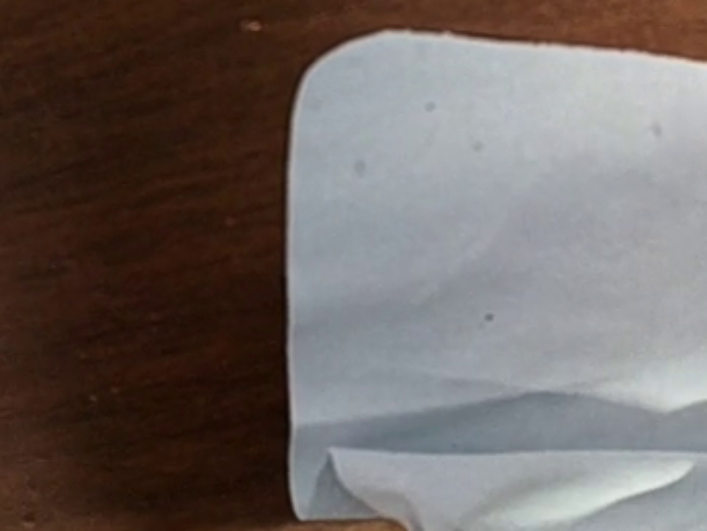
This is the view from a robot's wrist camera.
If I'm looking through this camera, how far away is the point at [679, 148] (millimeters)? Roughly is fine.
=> About 96 mm
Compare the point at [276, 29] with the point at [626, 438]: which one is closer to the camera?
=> The point at [276, 29]
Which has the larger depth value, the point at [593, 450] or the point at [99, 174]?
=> The point at [593, 450]
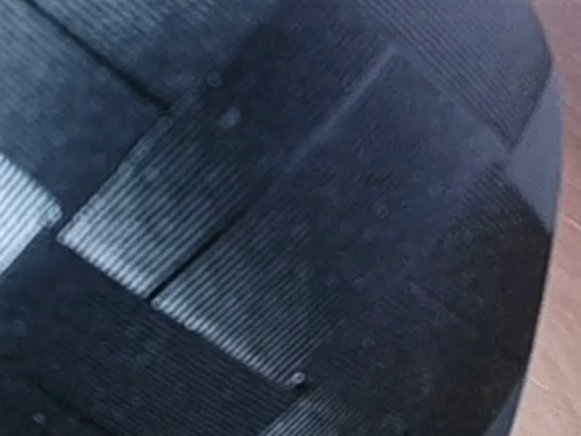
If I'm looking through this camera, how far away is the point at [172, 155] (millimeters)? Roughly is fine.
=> About 49 mm
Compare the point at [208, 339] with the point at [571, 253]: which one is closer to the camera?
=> The point at [208, 339]
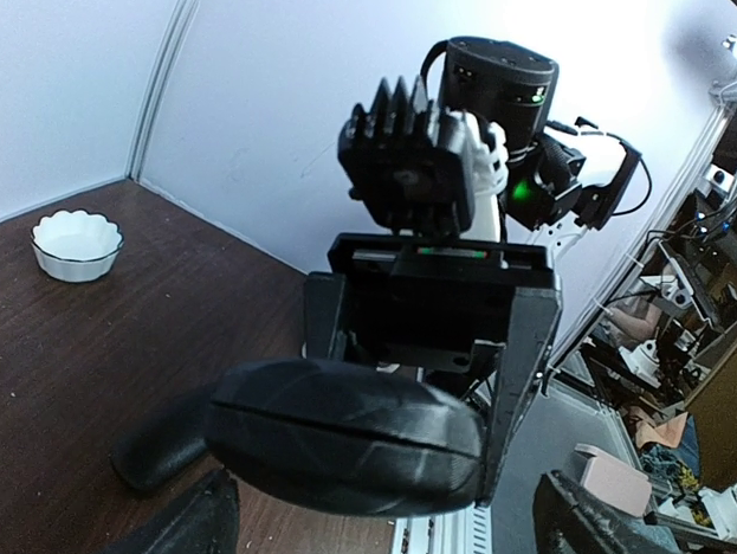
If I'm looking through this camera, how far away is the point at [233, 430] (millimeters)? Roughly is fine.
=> About 63 mm
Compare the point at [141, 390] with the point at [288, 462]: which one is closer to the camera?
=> The point at [288, 462]
